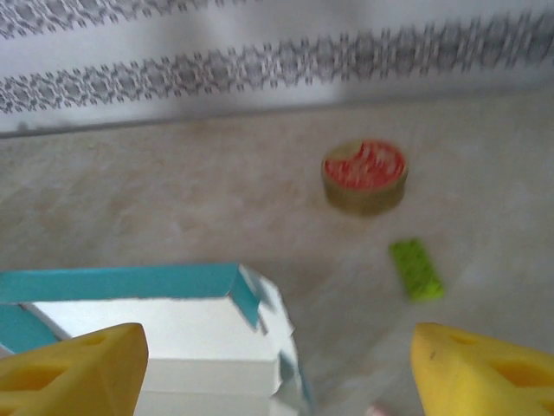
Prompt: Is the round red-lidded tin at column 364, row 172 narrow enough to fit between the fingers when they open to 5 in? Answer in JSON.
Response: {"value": true}

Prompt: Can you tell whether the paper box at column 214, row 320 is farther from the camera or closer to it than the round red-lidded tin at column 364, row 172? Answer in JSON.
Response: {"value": "closer"}

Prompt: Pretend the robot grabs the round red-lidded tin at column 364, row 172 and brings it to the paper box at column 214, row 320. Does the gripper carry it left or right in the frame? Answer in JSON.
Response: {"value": "left"}

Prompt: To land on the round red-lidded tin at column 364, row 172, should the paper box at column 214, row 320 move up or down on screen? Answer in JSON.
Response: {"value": "up"}

